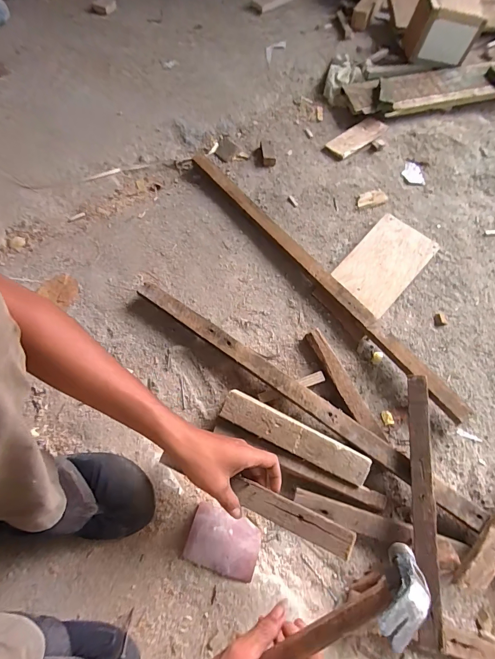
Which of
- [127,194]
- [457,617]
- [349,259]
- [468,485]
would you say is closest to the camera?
[457,617]

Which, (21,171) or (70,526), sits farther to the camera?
(21,171)

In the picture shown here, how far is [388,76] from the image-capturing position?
95.9 centimetres

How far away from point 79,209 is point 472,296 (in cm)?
83.0

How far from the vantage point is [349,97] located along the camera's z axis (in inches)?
36.92

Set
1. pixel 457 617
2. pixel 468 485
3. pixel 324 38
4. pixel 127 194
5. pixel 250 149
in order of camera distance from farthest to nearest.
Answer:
pixel 324 38 → pixel 250 149 → pixel 127 194 → pixel 468 485 → pixel 457 617

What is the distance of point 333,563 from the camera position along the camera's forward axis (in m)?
0.454

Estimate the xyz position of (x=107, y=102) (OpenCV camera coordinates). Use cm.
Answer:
(-32.8, -53.8, 88.6)

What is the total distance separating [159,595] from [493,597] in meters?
0.467

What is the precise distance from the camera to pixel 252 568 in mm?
439

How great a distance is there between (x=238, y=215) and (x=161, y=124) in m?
0.294

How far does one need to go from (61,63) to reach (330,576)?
4.263 feet

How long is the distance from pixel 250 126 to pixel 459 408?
0.813 metres

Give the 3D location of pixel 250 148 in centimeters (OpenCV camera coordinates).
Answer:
(1.3, -43.8, 86.6)

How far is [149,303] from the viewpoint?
63.9cm

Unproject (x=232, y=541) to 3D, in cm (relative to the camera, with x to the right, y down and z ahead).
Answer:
(-2.0, 29.7, 45.1)

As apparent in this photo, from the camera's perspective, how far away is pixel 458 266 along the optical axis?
2.284ft

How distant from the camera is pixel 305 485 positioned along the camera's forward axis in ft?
1.616

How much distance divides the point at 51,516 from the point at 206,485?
0.167m

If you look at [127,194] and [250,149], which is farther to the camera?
[250,149]

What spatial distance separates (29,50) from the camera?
1.024 m

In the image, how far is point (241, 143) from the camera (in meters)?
0.871

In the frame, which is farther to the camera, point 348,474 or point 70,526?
point 348,474
